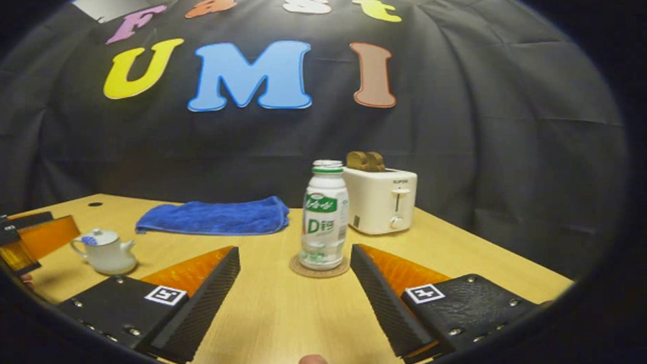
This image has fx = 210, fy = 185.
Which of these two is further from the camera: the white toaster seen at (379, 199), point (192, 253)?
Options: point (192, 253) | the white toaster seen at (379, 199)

the white toaster seen at (379, 199)

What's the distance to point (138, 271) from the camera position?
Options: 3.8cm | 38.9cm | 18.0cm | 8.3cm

18.0cm

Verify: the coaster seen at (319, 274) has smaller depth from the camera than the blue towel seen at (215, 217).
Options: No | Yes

Yes

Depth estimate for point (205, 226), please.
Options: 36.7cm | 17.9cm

36.7cm

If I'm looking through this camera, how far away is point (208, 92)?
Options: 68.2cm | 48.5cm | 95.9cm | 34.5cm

48.5cm

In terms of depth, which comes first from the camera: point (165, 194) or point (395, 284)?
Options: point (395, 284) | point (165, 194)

point (395, 284)

